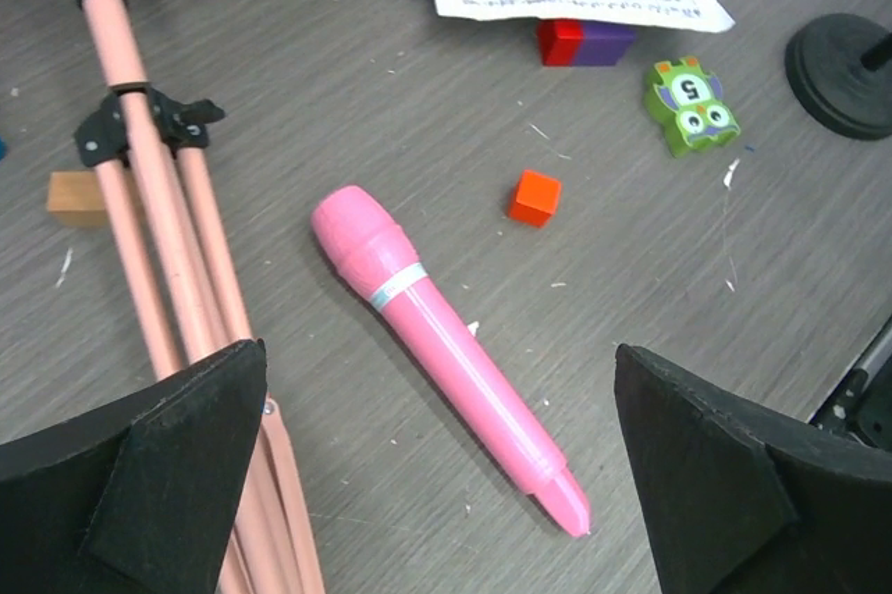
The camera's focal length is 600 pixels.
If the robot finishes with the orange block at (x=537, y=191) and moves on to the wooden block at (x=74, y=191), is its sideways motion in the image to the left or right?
left
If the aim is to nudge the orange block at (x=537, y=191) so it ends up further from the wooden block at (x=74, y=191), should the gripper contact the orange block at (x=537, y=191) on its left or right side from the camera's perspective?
left
